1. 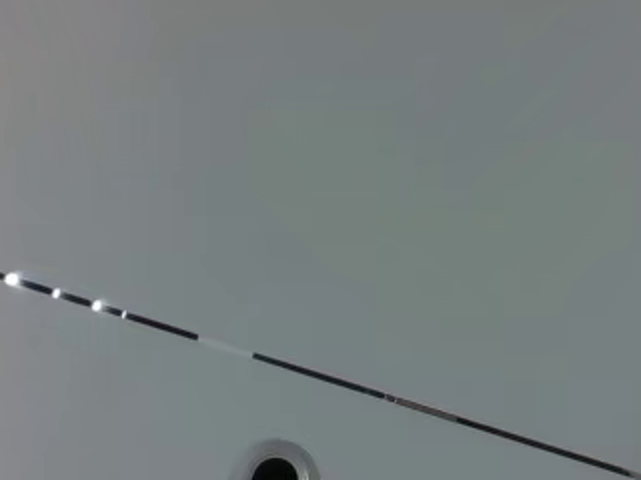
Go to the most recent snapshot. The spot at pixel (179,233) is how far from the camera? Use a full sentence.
The spot at pixel (179,233) lies at roughly 32.4 inches from the camera.
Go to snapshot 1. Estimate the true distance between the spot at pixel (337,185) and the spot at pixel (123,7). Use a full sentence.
Taking depth into account, the spot at pixel (337,185) and the spot at pixel (123,7) are 7.3 inches apart.
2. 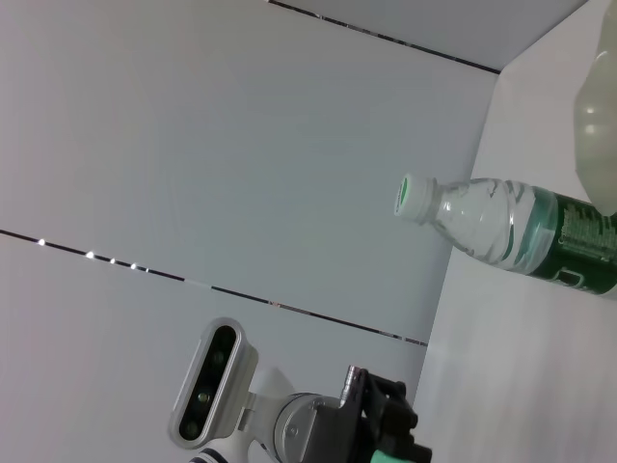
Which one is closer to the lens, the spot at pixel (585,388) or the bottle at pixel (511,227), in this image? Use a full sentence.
Depth-wise, of the spot at pixel (585,388) and the bottle at pixel (511,227), the nearer is the bottle at pixel (511,227).
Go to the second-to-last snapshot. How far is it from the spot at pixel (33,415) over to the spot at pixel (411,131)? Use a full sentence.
Measured in 3D, the distance from the spot at pixel (33,415) to the spot at pixel (411,131) is 12.5 inches.
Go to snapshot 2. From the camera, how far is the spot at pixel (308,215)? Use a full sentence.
The photo places the spot at pixel (308,215) at a depth of 32.3 inches.
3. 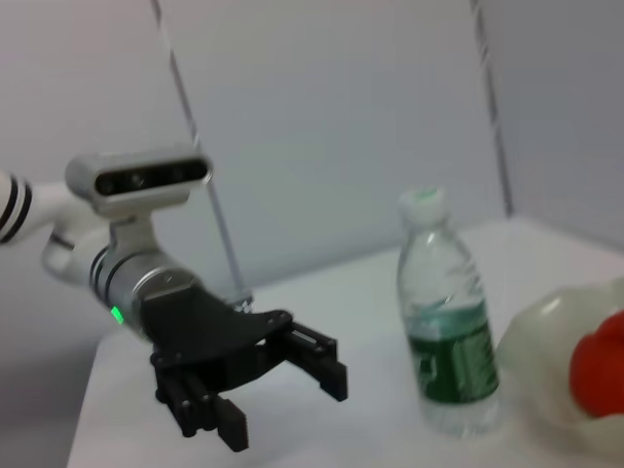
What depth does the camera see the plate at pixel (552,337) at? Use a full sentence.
The camera's distance to the plate at pixel (552,337) comes out to 18.8 inches.
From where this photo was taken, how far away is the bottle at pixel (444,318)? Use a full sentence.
The bottle at pixel (444,318) has a depth from the camera of 16.5 inches.
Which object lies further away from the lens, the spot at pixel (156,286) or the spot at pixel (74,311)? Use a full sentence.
Of the spot at pixel (156,286) and the spot at pixel (74,311), the one sitting further away is the spot at pixel (74,311).
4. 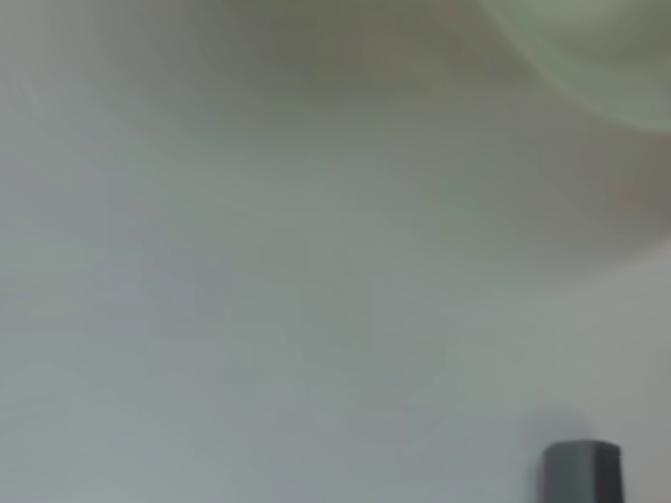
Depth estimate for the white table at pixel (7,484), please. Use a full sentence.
The distance between the lens and the white table at pixel (7,484) is 8.0 inches.
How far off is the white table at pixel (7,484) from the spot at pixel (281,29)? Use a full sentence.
The vector from the spot at pixel (281,29) to the white table at pixel (7,484) has a length of 3.7 inches.
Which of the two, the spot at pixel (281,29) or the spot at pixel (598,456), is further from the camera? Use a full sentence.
For the spot at pixel (281,29) versus the spot at pixel (598,456), the deeper object is the spot at pixel (281,29).
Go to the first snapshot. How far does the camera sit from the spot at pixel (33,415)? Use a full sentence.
The estimated depth of the spot at pixel (33,415) from the camera is 32.4 inches.
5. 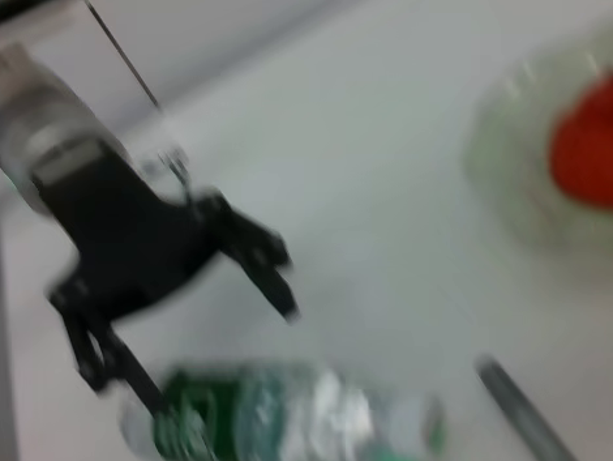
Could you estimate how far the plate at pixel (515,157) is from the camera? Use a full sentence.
Seen from the camera, the plate at pixel (515,157) lies at a depth of 19.2 inches.
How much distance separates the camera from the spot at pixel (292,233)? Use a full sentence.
Relative to the camera, the spot at pixel (292,233) sits at a depth of 23.2 inches.
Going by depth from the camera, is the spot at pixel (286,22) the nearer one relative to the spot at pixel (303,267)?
no
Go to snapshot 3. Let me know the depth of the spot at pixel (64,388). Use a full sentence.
The distance from the camera to the spot at pixel (64,388) is 33.6 inches.
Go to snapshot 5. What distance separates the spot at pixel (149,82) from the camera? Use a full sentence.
Along the camera's viewing axis, the spot at pixel (149,82) is 33.7 inches out.
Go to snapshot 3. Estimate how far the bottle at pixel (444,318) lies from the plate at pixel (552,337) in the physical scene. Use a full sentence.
The distance of the plate at pixel (552,337) from the bottle at pixel (444,318) is about 4.5 inches.
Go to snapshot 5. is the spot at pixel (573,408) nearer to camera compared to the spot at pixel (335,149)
yes
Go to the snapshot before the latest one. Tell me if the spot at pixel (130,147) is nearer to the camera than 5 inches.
no
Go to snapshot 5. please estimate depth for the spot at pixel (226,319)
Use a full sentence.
From the look of it, the spot at pixel (226,319) is 21.6 inches from the camera.
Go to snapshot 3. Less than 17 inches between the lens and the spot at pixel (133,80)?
no
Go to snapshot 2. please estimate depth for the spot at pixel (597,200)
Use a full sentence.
The photo places the spot at pixel (597,200) at a depth of 15.3 inches.
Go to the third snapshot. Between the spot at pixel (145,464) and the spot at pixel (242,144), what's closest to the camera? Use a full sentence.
Comparing the spot at pixel (145,464) with the spot at pixel (242,144), the nearer to the camera is the spot at pixel (145,464).
